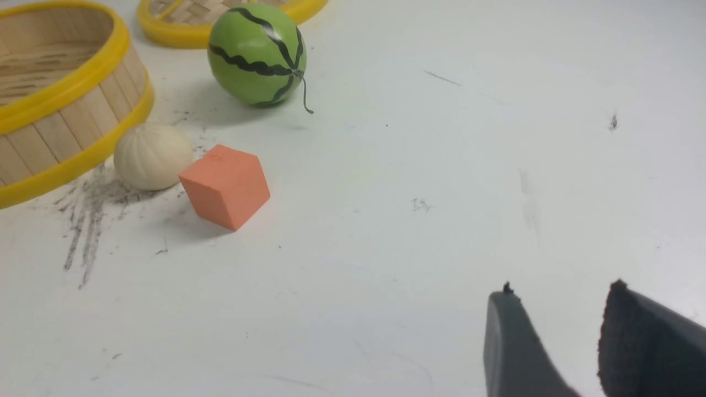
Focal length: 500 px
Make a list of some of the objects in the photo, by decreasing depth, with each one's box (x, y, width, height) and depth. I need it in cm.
- green striped watermelon: [207, 3, 100, 103], 36.1 cm
- bamboo steamer basket: [0, 0, 154, 208], 35.2 cm
- orange cube block: [179, 144, 91, 87], 29.1 cm

